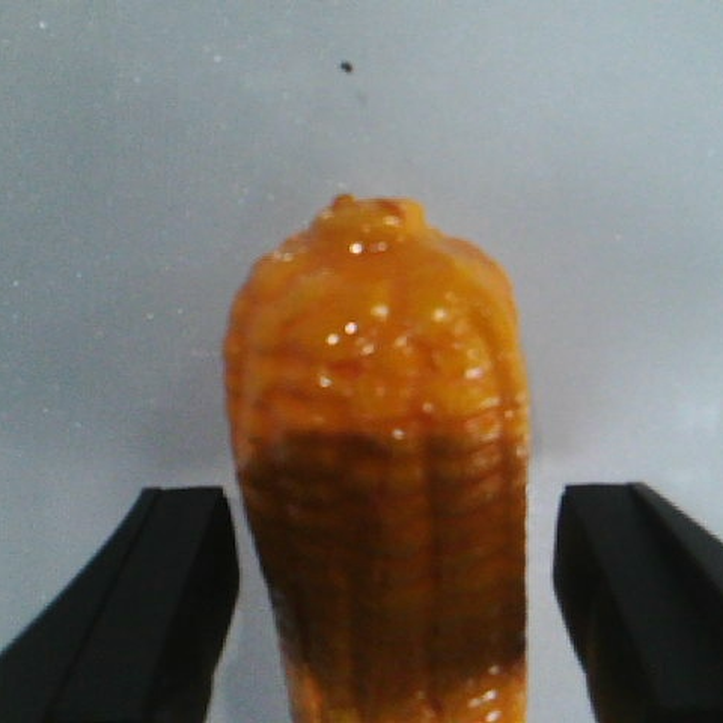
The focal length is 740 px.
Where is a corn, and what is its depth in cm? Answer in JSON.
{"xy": [377, 377], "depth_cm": 8.9}
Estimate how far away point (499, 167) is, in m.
0.12
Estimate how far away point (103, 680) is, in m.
0.07
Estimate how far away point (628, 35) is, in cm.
11.6
